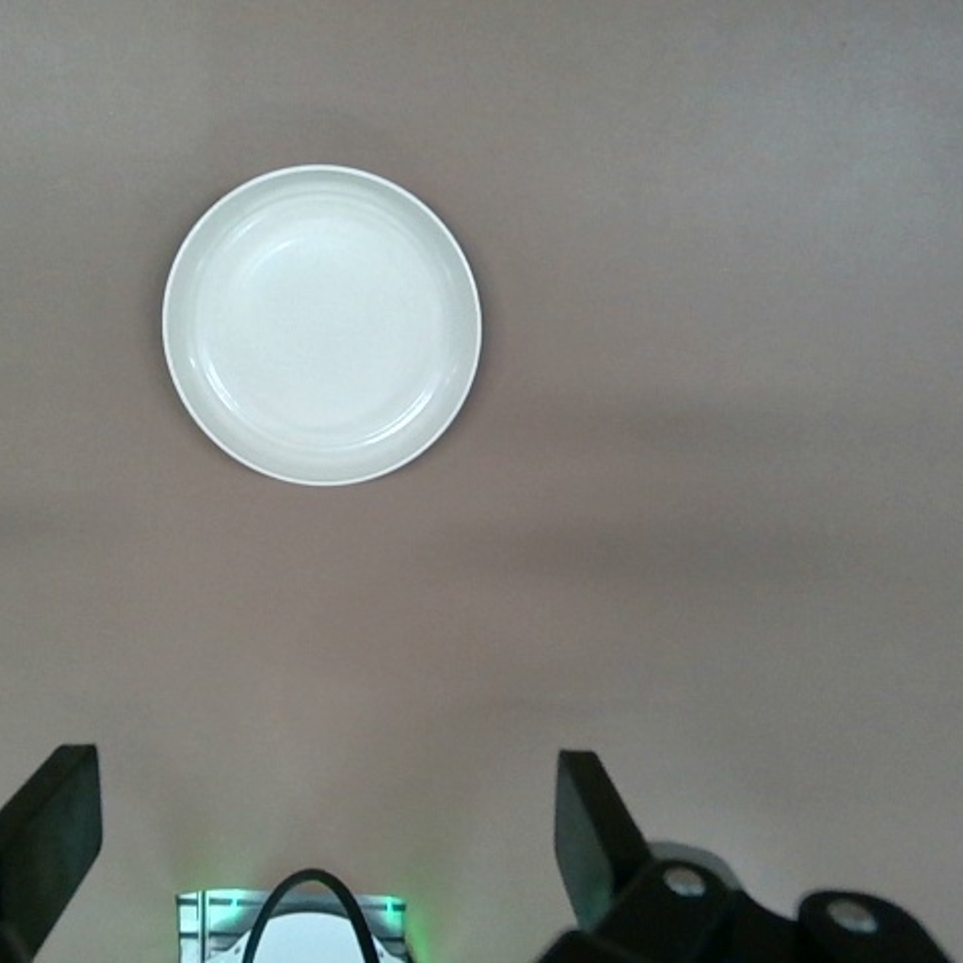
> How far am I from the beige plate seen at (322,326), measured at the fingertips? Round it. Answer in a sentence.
The separation between the fingertips and the beige plate seen at (322,326) measures 0.37 m.
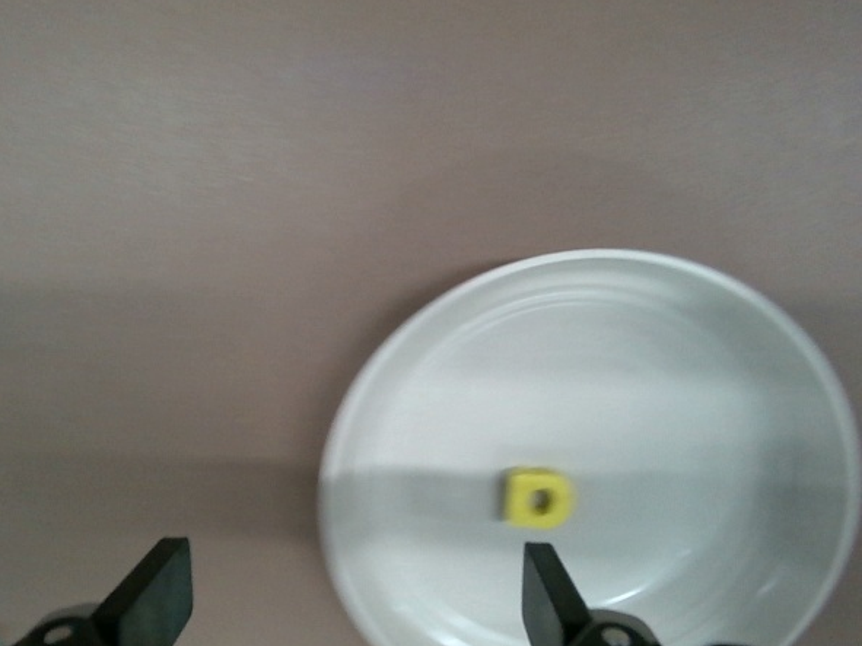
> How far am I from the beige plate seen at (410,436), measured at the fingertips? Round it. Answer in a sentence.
The separation between the fingertips and the beige plate seen at (410,436) measures 0.07 m.
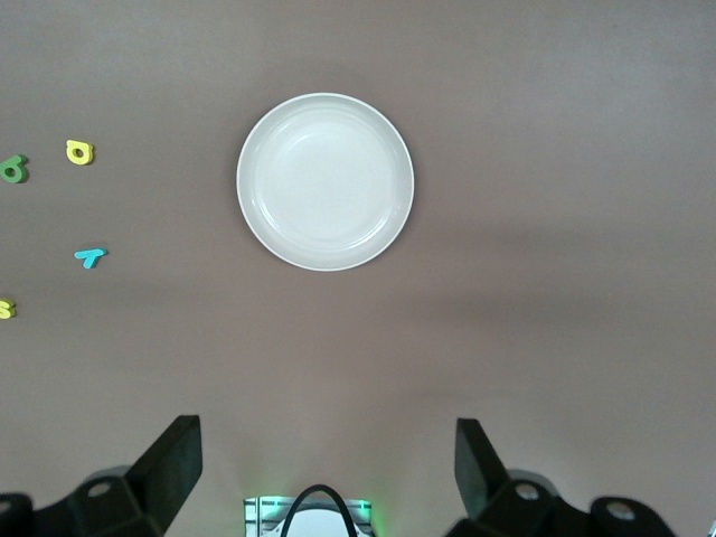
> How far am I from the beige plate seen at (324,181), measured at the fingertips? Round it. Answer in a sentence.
The separation between the fingertips and the beige plate seen at (324,181) measures 0.38 m.
